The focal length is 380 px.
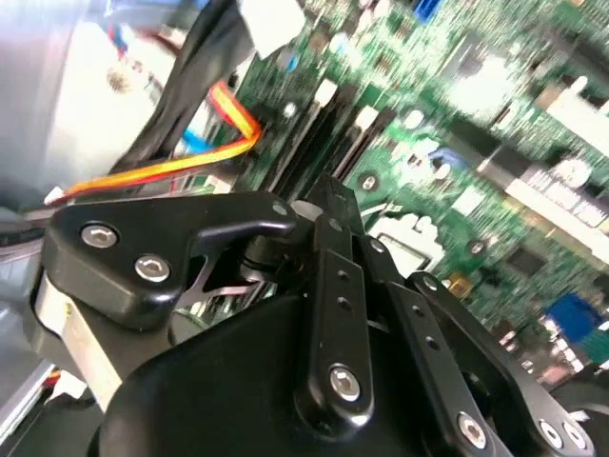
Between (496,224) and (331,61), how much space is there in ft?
0.407

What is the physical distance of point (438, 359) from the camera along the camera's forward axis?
0.081m

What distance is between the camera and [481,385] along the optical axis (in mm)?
99

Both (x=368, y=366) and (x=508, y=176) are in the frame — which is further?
(x=508, y=176)

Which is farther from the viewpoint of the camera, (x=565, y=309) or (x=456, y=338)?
(x=565, y=309)

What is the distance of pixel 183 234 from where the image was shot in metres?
0.088

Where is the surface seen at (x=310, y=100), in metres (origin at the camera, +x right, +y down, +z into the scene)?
(0.003, -0.059, 0.178)

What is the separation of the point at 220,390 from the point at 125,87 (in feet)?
0.415

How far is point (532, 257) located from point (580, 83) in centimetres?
9.6

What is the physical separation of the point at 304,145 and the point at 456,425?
0.141 meters

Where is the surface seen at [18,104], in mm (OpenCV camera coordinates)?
(-158, -67, 206)

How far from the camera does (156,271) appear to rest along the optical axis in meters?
0.075

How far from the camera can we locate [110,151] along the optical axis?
21.6 cm

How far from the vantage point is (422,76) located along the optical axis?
17.2 centimetres

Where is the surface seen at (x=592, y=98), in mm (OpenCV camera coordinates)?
(127, -56, 164)

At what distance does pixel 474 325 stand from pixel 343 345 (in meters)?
0.059

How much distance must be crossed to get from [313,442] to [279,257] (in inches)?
2.49

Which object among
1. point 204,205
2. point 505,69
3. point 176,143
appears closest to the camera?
point 204,205

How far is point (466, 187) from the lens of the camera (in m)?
0.197

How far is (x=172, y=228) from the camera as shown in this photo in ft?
0.288

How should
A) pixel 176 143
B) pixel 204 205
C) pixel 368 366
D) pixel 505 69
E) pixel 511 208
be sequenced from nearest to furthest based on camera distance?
1. pixel 368 366
2. pixel 204 205
3. pixel 176 143
4. pixel 505 69
5. pixel 511 208

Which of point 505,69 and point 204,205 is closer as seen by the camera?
point 204,205

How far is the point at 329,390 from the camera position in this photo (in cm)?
6.3
